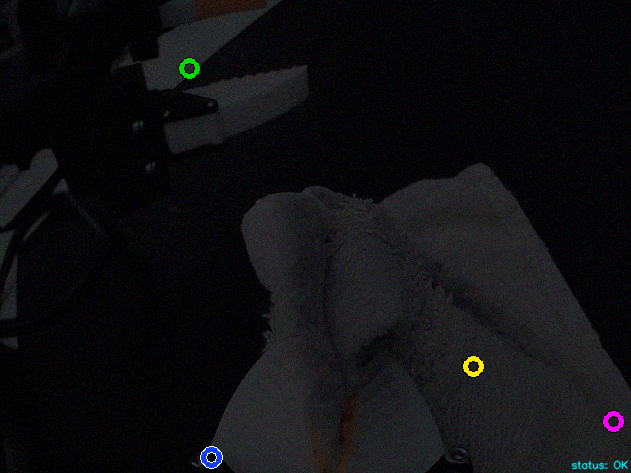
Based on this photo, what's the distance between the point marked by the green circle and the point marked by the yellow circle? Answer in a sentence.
The actual distance between the point marked by the green circle and the point marked by the yellow circle is close to 37.1 cm.

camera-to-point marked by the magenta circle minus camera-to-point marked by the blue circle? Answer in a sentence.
The distance from the camera to the point marked by the magenta circle exceeds that to the point marked by the blue circle by 3.9 cm.

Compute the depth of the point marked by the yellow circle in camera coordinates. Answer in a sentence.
The point marked by the yellow circle lies at roughly 14.9 cm from the camera.

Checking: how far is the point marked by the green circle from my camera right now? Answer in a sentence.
The range from the camera to the point marked by the green circle is 42.9 cm.

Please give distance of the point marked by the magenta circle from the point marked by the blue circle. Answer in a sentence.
The point marked by the magenta circle and the point marked by the blue circle sit about 12.1 cm from each other.

